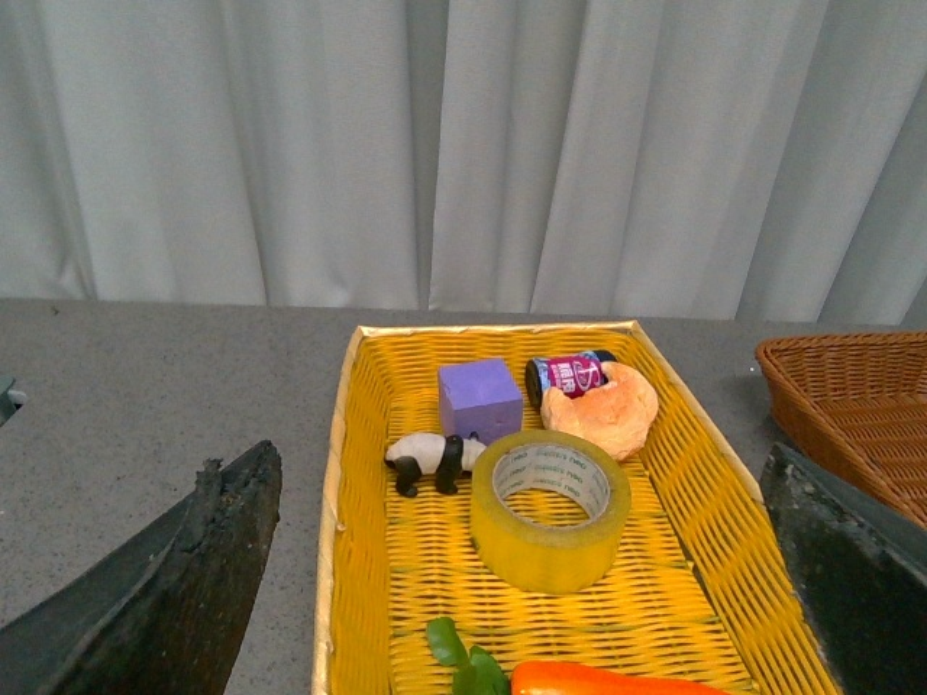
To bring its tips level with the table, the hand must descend 274 millimetres.
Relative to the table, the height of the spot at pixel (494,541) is 36 millimetres.
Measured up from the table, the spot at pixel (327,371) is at 0 millimetres.
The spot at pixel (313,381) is 0 millimetres above the table.
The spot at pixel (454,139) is 210 millimetres above the table.
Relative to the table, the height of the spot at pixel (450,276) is 49 millimetres.
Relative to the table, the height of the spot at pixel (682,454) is 42 millimetres.
